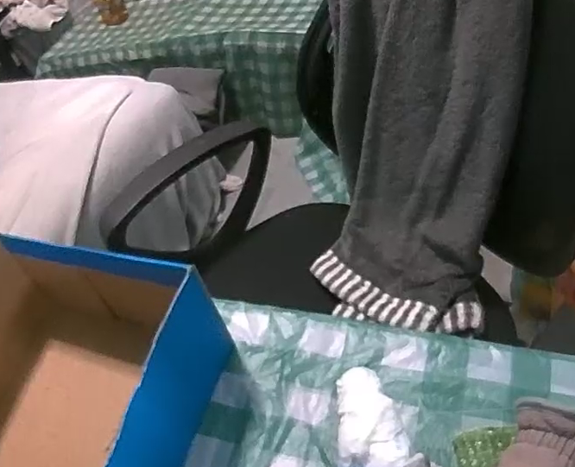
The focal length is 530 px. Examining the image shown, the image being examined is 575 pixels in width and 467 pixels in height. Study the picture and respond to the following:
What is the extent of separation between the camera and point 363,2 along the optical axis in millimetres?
619

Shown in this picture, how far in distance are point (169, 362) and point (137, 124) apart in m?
0.997

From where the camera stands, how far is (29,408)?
44.5cm

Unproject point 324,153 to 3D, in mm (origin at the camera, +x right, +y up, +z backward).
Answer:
(112, 255, -1672)

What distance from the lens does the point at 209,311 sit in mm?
401

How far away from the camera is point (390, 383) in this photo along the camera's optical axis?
0.402 m

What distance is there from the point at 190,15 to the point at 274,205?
0.783 m

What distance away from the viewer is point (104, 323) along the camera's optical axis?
1.612ft

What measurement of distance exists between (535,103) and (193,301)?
41.5 cm

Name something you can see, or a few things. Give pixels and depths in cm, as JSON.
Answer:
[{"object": "open cardboard box", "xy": [181, 432], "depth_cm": 37.8}]

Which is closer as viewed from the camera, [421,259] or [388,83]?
[388,83]

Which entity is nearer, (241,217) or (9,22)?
(241,217)

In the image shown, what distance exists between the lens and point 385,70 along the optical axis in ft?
2.077

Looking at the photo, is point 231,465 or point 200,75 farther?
point 200,75

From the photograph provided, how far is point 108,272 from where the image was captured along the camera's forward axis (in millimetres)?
415

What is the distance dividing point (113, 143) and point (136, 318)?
2.651 feet

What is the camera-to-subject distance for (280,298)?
752 mm

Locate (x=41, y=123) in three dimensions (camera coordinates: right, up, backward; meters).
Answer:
(-0.645, 0.311, -1.286)
